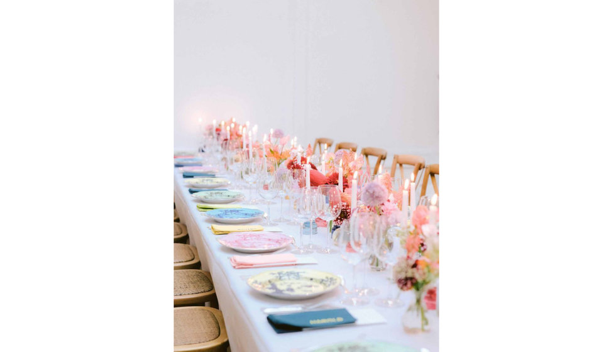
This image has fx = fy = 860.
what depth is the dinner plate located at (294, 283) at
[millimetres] 2410 millimetres
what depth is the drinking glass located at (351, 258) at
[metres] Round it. 2.35 metres
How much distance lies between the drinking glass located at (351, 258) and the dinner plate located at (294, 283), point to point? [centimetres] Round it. 19 centimetres
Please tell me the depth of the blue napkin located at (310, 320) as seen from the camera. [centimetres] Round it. 217 centimetres
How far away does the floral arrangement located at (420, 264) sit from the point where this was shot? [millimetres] 2070 millimetres
